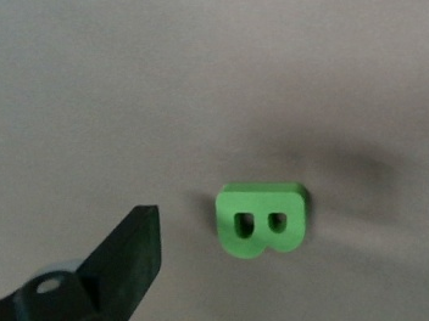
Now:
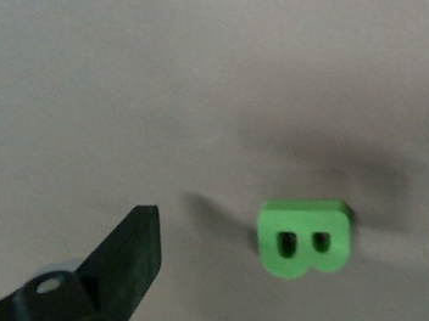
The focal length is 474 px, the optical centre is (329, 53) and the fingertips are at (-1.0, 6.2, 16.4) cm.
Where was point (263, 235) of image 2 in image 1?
[222, 216]
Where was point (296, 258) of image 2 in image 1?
[253, 238]
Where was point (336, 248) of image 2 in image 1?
[292, 228]
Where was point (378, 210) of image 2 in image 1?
[336, 193]
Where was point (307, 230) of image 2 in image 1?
[264, 211]
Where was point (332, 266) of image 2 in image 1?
[288, 246]
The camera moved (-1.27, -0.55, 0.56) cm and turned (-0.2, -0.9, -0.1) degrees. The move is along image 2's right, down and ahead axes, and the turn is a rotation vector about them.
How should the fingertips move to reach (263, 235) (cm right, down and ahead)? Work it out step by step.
Match in image 1: (222, 216)
Lens distortion: small
Corrected for the turn = (222, 216) rotated by (0.2, 0.9, 0.1) degrees = (230, 213)
Disparity in x = 230 - 263 = -33 px
Pixels from centre = 230 - 329 = -99 px
Depth = (focal length × move right - pixels from centre × move ahead) / disparity = (474 × (-1.27) - (-99) × 0.56) / (-33) = (-601.98 - (-55.44)) / (-33) = -546.54 / (-33) = 16.6 cm
Right of the camera = (x - centre x) × depth / focal length = (263 - 329) × 16.6 / 474 = -2.3 cm
Down from the camera = (y - centre y) × depth / focal length = (235 - 53) × 16.6 / 474 = 6.4 cm
From the fingertips = (right, down, depth) - fingertips = (-2.3, 6.4, 16.6) - (-1.0, 6.2, 16.4) = (-1.3, 0.2, 0.2) cm
Would the fingertips close on that exact spot? yes
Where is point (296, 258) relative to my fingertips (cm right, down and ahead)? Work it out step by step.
Match in image 1: (253, 238)
Lens distortion: small
Corrected for the turn = (253, 238) rotated by (0.2, 0.9, 0.1) degrees = (260, 236)
Disparity in x = 260 - 296 = -36 px
Pixels from centre = 260 - 329 = -69 px
Depth = (focal length × move right - pixels from centre × move ahead) / disparity = (474 × (-1.27) - (-69) × 0.56) / (-36) = (-601.98 - (-38.64)) / (-36) = -563.34 / (-36) = 15.6 cm
Right of the camera = (x - centre x) × depth / focal length = (296 - 329) × 15.6 / 474 = -1.1 cm
Down from the camera = (y - centre y) × depth / focal length = (258 - 53) × 15.6 / 474 = 6.7 cm
From the fingertips = (right, down, depth) - fingertips = (-1.1, 6.7, 15.6) - (-1.0, 6.2, 16.4) = (-0.1, 0.5, -0.8) cm
Would the fingertips close on that exact spot? yes
